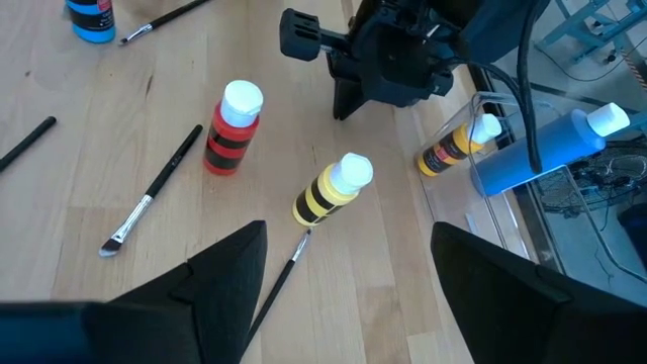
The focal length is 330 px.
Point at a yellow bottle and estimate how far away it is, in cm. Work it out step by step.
Position in the image: (456, 147)
Edge pixels: (418, 166), (499, 121)
Apparent span = sqrt((499 - 418)^2 + (166 - 121)^2) = 93 px
Actual span ≈ 10.3 cm
Depth = focal length * actual span / apparent span = 330 * 10.3 / 93 = 36.5 cm
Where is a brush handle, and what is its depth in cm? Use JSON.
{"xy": [273, 293], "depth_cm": 27.5}
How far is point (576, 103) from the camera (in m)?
2.74
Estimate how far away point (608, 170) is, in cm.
155.8
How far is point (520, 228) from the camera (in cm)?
44.9
